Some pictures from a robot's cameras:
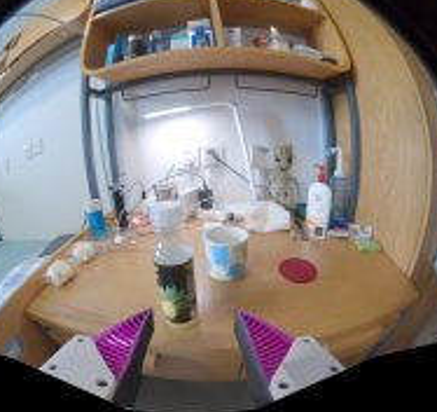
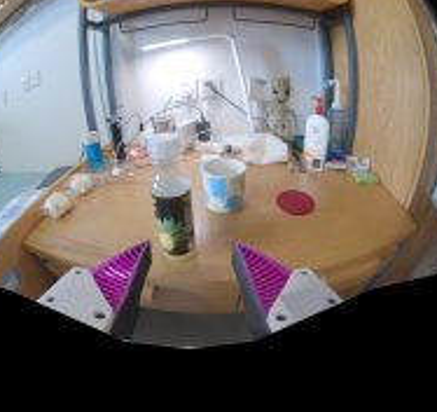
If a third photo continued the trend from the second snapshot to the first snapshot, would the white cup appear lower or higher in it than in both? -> lower
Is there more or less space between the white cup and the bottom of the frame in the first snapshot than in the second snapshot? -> less
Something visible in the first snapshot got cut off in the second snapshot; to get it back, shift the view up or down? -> up
